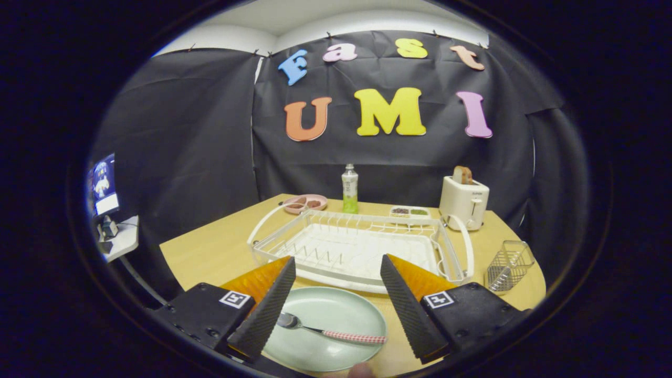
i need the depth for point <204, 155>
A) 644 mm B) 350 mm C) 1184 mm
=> A
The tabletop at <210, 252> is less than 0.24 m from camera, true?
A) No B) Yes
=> A
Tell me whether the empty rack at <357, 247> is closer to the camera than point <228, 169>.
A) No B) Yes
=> B
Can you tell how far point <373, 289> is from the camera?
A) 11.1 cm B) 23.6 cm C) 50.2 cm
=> B
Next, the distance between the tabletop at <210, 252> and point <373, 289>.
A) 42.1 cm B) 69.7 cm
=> A
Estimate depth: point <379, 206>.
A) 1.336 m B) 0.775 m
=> B
